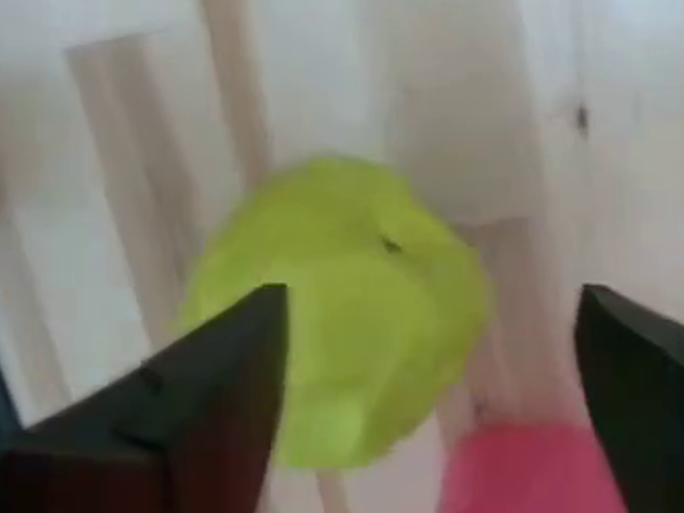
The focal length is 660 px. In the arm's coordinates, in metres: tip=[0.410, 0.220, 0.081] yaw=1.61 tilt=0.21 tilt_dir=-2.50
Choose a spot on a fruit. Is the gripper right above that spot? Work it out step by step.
Fruit: at (330, 310)
Where the gripper would land: (439, 239)
Offset right in the image ≈ -0.022 m
Offset up in the image ≈ -0.011 m
Image right, in the arm's axes = (cos(yaw), sin(yaw)) = (cos(1.61), sin(1.61)) = (-0.039, 0.999)
Image up, in the arm's axes = (-sin(yaw), cos(yaw)) = (-0.999, -0.039)
Move = offset right × image right + offset up × image up = -0.022 × (-0.039, 0.999) + (-0.011) × (-0.999, -0.039) = (0.012, -0.022) m
New position = tip + move = (0.410, 0.220) + (0.012, -0.022) = (0.422, 0.198) m
Length of the move = √(0.012² + (-0.022)²) = 0.025 m
Lined up (within 0.02 m)? 0.025 ≥ 0.02, so no
